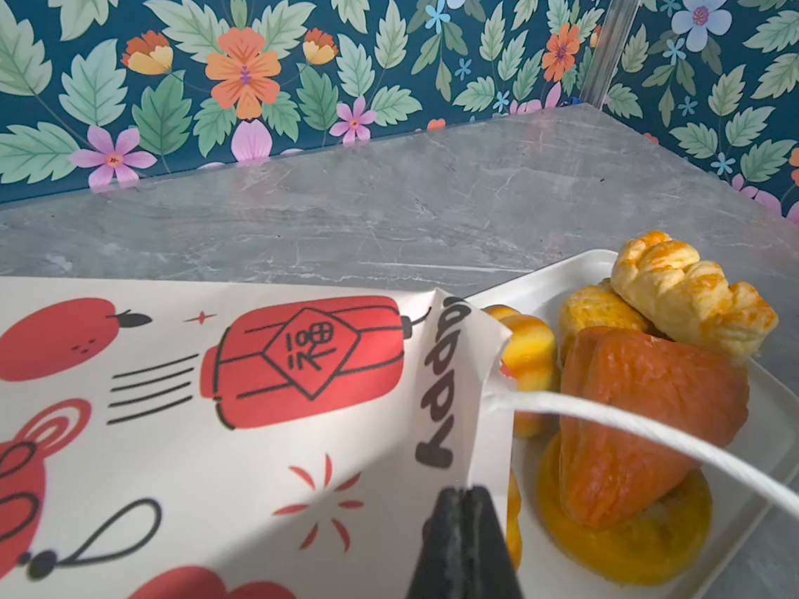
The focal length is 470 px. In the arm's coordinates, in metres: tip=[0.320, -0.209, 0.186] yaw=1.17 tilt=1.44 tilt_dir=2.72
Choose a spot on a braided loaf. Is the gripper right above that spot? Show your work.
Braided loaf: pixel (693, 288)
Spot straight below the gripper: below the image
Offset right in the image ≈ 0.173 m
Offset up in the image ≈ 0.201 m
Image right, in the arm's axes = (cos(yaw), sin(yaw)) = (cos(1.17), sin(1.17)) = (0.390, 0.921)
Image up, in the arm's axes = (-sin(yaw), cos(yaw)) = (-0.921, 0.390)
Move = offset right * image right + offset up * image up = 0.173 * (0.390, 0.921) + 0.201 * (-0.921, 0.390) = (-0.118, 0.238) m
Target = tip + move = (0.320, -0.209) + (-0.118, 0.238) = (0.202, 0.029) m
Distance to move = sqrt((-0.118)^2 + 0.238^2) = 0.266 m
Lined up (within 0.02 m)? 0.266 >= 0.02, so no
